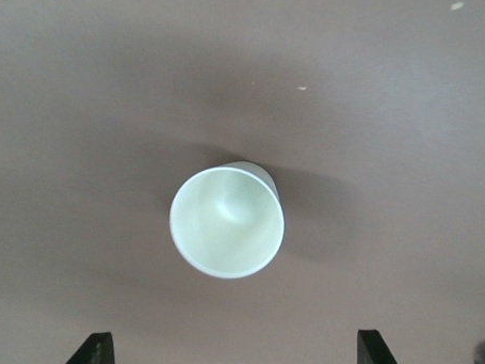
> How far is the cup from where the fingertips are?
19.6 cm
